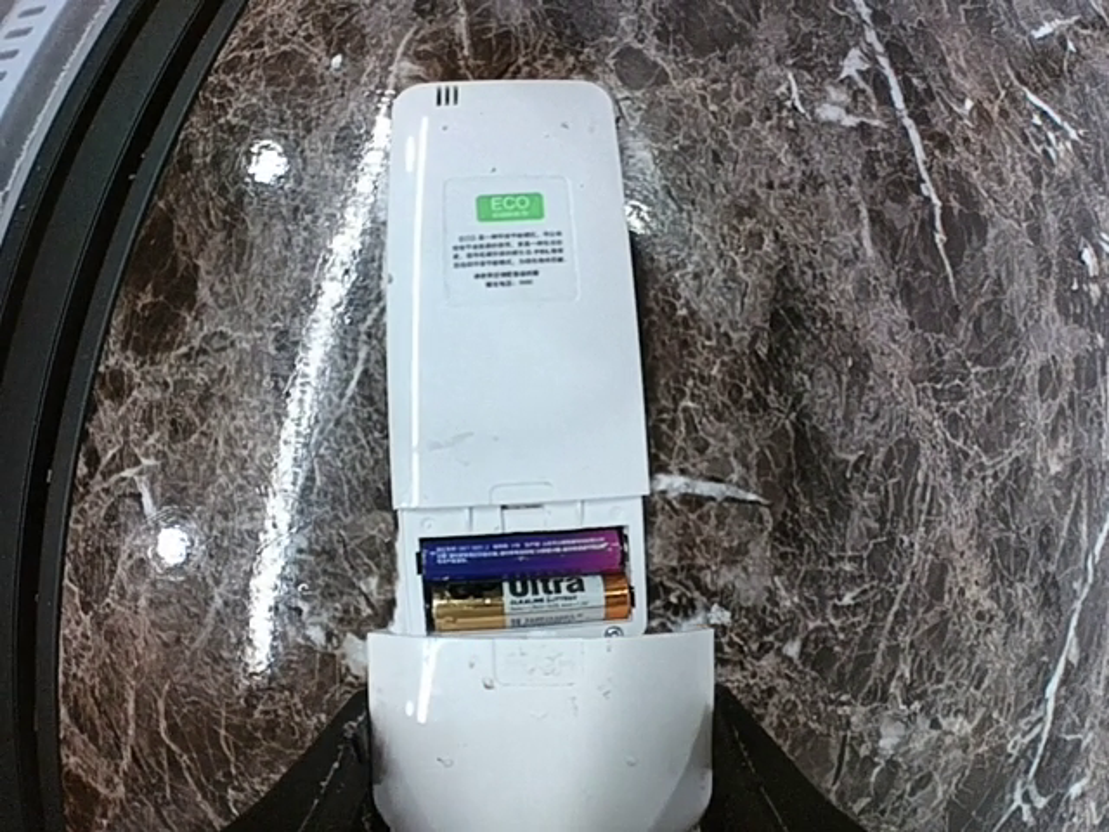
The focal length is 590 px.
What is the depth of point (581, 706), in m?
0.080
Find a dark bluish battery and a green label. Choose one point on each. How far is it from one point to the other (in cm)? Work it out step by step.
Dark bluish battery: pixel (583, 550), depth ≈ 12.3 cm
Green label: pixel (494, 207), depth ≈ 12.6 cm
Difference in the image plane ≈ 7.7 cm
Depth difference = 12.6 − 12.3 = 0.3 cm
Straight-line distance = √(difference in the image plane² + depth difference²) = √(7.7² + 0.3²) = 7.7 cm
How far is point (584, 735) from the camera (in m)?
0.080
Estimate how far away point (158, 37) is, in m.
0.141
